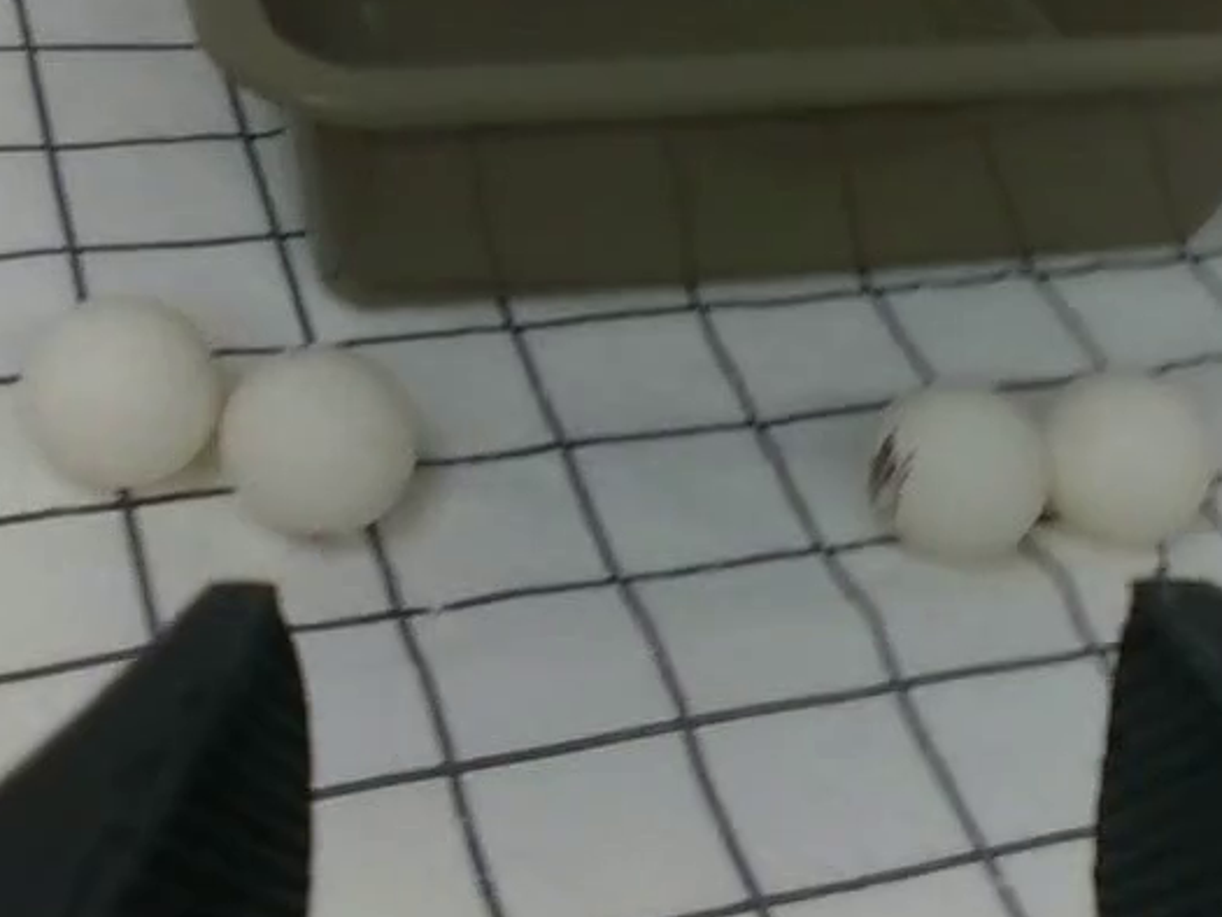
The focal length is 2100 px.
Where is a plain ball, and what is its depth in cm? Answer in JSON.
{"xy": [115, 389], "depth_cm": 42.8}
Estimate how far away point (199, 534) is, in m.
0.44
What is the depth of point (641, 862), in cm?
39.9
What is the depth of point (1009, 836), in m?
0.42
